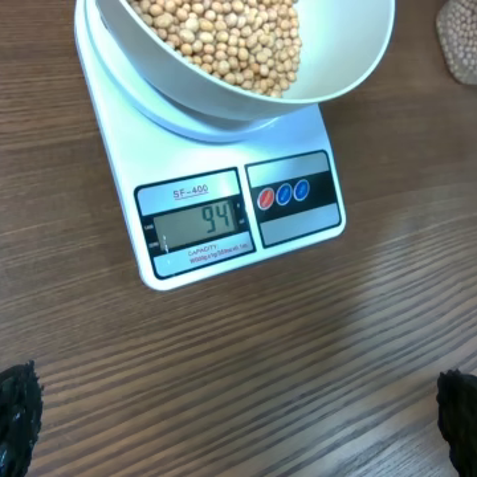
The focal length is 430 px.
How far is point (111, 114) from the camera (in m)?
0.243
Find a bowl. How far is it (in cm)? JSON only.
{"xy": [345, 27], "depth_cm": 26.2}
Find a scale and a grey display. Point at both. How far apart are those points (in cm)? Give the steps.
Scale: at (229, 187), depth ≈ 27.0 cm
Grey display: at (203, 223), depth ≈ 26.2 cm
Gap in the image plane ≈ 2.8 cm
Depth gap = 27.0 − 26.2 = 0.8 cm
Straight-line distance = √(gap in the image plane² + depth gap²) = √(2.8² + 0.8²) = 2.9 cm
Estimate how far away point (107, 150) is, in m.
0.246
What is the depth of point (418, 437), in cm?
33.0
